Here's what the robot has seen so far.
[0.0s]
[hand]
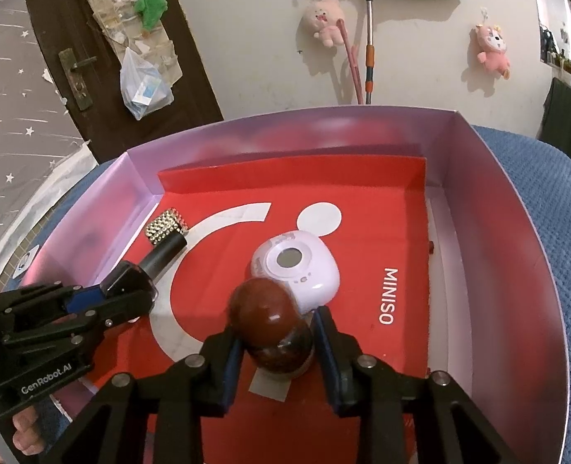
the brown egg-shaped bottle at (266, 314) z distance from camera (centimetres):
8.2
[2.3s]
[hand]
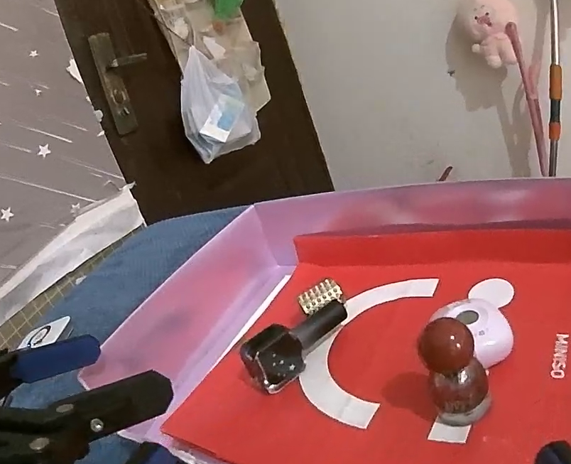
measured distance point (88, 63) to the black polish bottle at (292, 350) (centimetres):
90.4
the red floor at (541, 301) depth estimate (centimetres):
24.2
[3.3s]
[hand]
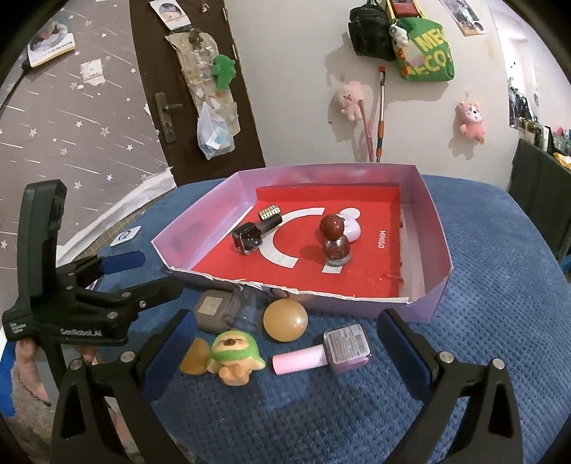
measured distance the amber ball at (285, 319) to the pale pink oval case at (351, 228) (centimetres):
14.0
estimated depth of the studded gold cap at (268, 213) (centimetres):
32.8
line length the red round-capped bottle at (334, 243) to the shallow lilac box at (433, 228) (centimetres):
10.5
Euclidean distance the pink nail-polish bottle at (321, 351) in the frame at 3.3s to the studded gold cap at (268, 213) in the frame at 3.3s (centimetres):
22.5
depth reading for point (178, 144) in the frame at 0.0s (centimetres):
21.5
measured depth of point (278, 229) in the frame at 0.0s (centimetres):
18.6
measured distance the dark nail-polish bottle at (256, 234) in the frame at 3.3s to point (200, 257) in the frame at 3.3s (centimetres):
9.7
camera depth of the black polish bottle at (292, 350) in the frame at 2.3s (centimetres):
27.0
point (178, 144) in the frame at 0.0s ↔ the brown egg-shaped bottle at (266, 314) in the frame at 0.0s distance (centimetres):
19.7
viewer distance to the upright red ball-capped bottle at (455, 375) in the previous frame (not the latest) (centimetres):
18.5
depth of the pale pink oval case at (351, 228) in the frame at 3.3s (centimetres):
25.7
